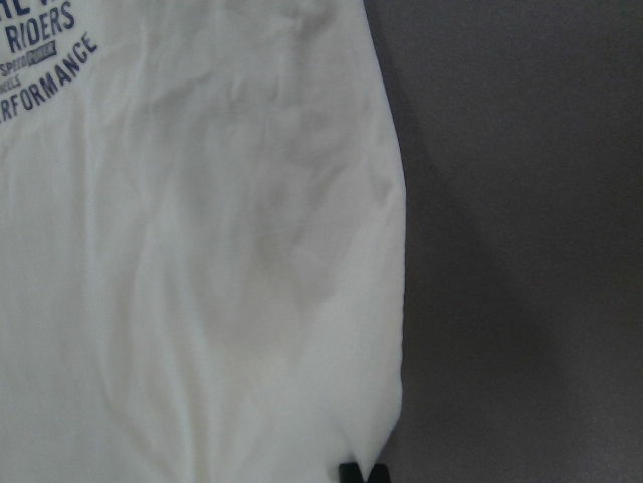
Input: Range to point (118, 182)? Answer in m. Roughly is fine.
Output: about 0.22 meters
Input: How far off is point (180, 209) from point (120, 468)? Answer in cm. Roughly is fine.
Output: about 14 centimeters
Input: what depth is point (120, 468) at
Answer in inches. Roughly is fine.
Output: about 9 inches
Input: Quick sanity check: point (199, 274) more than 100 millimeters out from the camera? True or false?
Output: true
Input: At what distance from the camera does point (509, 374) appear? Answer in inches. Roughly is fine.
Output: about 7 inches
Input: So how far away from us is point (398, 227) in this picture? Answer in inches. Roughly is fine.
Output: about 7 inches
